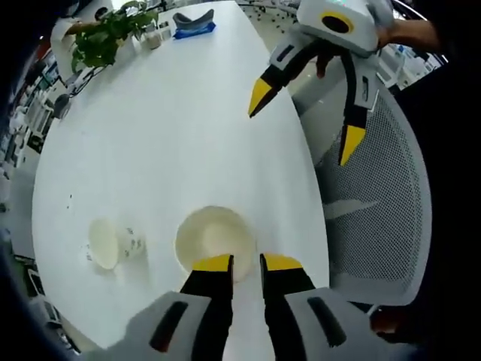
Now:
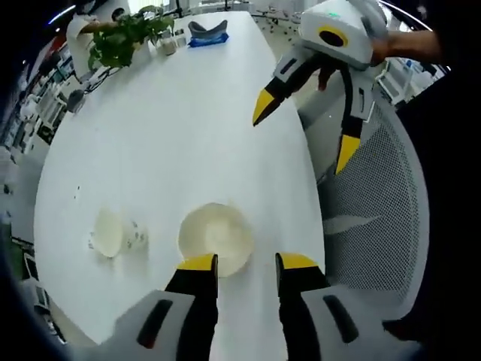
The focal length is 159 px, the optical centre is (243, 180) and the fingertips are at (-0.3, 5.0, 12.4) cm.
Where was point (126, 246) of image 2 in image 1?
[124, 255]
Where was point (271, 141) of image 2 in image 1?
[266, 133]
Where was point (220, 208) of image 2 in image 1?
[217, 211]
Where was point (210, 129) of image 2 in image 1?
[201, 125]
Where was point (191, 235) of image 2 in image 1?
[188, 240]
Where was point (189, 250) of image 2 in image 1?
[187, 256]
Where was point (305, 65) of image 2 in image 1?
[303, 52]
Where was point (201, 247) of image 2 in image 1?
[199, 252]
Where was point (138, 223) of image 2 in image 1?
[134, 229]
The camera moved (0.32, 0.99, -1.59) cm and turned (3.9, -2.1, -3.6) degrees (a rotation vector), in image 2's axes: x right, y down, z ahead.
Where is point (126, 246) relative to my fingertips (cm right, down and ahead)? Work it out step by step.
Same point in image 1: (124, 255)
Lens distortion: too large to triangulate
Depth by eye ≈ 17.0 cm
Right of the camera ≈ -17.1 cm
Down from the camera ≈ 9.6 cm
From the fingertips = (right, down, depth) - fingertips = (-17.1, 9.6, 17.0) - (-0.3, 5.0, 12.4) = (-16.8, 4.6, 4.6) cm
Between the fingers? no
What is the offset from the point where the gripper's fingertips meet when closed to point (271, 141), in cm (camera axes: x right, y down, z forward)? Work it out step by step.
Same point in image 1: (266, 133)
Lens distortion: small
Corrected for the turn = (266, 133) rotated by (-3.9, 2.1, 3.6) degrees = (274, 146)
Parallax in y = 146 - 141 = 5 px, too small to triangulate
Depth by eye ≈ 30.6 cm
Right of the camera ≈ 5.5 cm
Down from the camera ≈ -7.8 cm
From the fingertips = (right, down, depth) - fingertips = (5.5, -7.8, 30.6) - (-0.3, 5.0, 12.4) = (5.8, -12.8, 18.2) cm
Between the fingers? no
